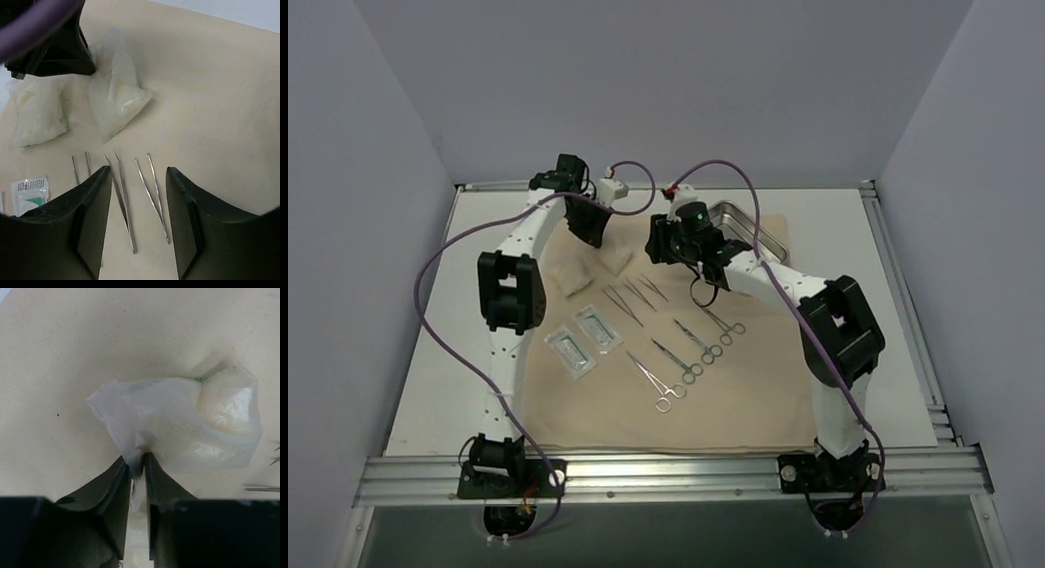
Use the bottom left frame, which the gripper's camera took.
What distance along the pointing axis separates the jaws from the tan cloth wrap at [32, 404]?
around 0.035 m
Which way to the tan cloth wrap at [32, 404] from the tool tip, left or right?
left
